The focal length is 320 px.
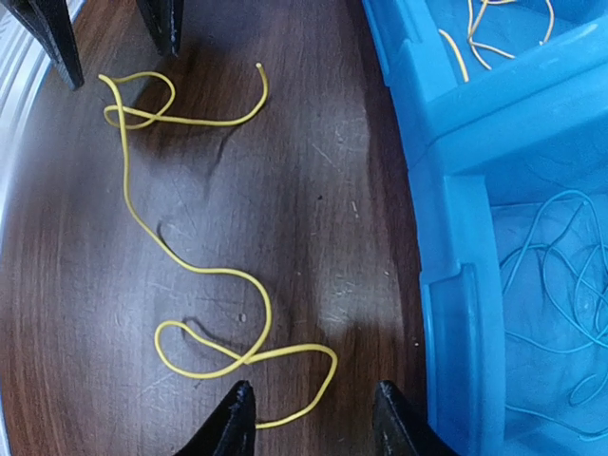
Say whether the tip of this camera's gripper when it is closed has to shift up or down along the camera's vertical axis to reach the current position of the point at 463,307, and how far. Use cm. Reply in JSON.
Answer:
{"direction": "up", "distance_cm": 3.0}

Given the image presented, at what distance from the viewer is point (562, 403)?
0.123 metres

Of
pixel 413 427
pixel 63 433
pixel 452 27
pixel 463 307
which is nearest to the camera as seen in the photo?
pixel 413 427

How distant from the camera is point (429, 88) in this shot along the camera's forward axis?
3.72 inches

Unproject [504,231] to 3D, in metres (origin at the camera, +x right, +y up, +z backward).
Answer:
(0.098, -0.003, -0.140)

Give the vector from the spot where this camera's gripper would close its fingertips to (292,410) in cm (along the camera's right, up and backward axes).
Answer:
(-0.9, -2.8, -3.6)

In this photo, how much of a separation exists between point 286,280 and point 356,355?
1.79 inches

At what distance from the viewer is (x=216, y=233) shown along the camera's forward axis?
0.465ft

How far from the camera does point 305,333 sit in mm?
134

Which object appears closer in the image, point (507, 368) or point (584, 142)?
point (584, 142)

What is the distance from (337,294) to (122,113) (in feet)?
0.485

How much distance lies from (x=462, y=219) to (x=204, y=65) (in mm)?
153

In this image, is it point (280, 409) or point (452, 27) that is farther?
point (452, 27)

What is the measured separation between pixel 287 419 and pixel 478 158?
0.129 meters

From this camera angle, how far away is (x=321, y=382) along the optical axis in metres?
0.131

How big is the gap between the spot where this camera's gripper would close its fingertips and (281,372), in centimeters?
4.2

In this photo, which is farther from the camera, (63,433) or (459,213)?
(63,433)

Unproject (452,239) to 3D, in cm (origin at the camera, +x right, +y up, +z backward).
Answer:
(4.2, -0.4, -8.8)

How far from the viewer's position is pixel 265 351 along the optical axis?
5.23 inches

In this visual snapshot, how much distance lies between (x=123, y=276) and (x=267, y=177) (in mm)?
86

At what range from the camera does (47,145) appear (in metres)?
0.150

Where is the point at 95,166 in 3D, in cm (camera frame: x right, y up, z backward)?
(-11.6, 3.2, -14.7)

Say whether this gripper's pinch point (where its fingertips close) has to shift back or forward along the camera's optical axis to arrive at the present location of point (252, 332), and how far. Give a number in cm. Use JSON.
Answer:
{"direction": "forward", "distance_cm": 4.2}

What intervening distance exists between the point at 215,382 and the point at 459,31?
9.37 inches

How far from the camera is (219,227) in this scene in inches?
5.60

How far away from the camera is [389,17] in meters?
0.115

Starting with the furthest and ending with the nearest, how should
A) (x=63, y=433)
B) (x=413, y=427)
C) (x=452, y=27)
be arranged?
(x=452, y=27) > (x=63, y=433) > (x=413, y=427)
